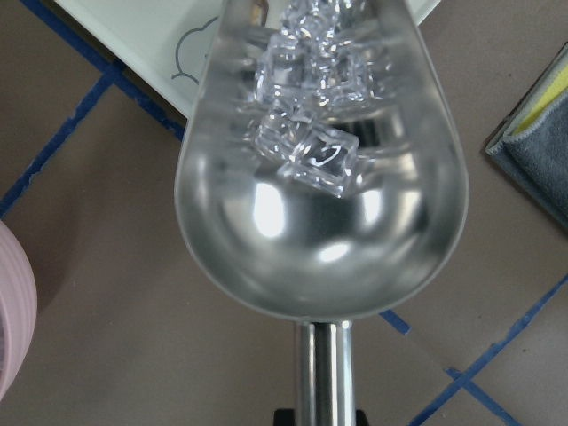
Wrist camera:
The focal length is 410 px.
Input: How far does the spot at (60, 13) lie from the point of view of this shot? A rough figure will do. Tell me briefly.
Output: 303 millimeters, roughly.
Input: Is a scoop visible?
Output: yes
